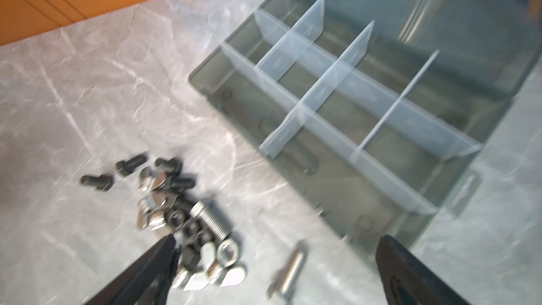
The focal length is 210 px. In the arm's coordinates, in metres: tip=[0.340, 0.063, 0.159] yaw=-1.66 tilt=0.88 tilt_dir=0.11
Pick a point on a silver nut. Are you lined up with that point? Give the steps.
Silver nut: at (229, 250)
Where the gripper would land if lowered vertically: (304, 230)
Offset right in the image ≈ -0.085 m
Offset up in the image ≈ -0.019 m
Image right, in the arm's axes = (cos(yaw), sin(yaw)) = (cos(-1.66), sin(-1.66)) = (-0.089, -0.996)
Image up, in the arm's axes = (-sin(yaw), cos(yaw)) = (0.996, -0.089)
Move = offset right × image right + offset up × image up = -0.085 × (-0.089, -0.996) + (-0.019) × (0.996, -0.089) = (-0.011, 0.086) m
New position = tip + move = (0.340, 0.063) + (-0.011, 0.086) = (0.329, 0.149) m
Length of the move = √((-0.011)² + 0.086²) = 0.087 m
Lined up (within 0.02 m)? 0.087 ≥ 0.02, so no
